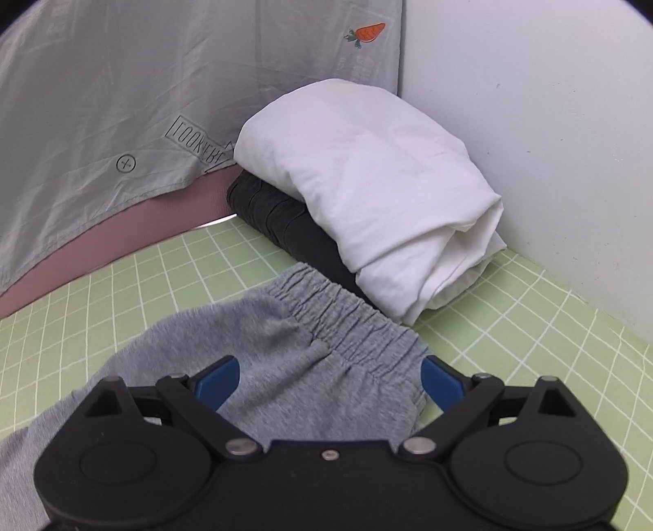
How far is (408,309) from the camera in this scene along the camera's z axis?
0.222 meters

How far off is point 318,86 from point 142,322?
368 mm

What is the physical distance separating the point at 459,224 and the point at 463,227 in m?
0.013

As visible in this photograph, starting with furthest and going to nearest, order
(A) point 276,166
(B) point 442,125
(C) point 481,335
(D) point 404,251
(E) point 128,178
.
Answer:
1. (B) point 442,125
2. (E) point 128,178
3. (A) point 276,166
4. (C) point 481,335
5. (D) point 404,251

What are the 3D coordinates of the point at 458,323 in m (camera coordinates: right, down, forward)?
(0.119, 0.038, 0.273)

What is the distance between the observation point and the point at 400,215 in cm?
23.4

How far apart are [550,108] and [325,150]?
0.277 meters

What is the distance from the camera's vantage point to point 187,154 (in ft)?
1.204

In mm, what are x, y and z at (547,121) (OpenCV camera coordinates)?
(254, -193, 256)

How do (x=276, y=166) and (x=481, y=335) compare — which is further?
(x=276, y=166)

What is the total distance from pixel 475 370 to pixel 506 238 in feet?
0.773

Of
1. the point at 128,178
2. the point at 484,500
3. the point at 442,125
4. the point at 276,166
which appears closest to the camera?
the point at 484,500

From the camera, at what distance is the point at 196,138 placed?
35.8cm

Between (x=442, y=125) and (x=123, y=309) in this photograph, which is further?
(x=442, y=125)

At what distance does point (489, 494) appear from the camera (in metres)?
0.038

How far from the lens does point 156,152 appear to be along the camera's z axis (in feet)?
1.129

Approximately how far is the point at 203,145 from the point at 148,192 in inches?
4.17

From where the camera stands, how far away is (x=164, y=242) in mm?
392

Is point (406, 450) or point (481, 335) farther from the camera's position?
point (481, 335)

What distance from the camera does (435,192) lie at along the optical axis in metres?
0.252

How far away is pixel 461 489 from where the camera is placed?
41 mm

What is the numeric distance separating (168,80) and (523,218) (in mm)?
506

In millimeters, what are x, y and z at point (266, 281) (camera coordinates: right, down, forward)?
(-73, -2, 322)
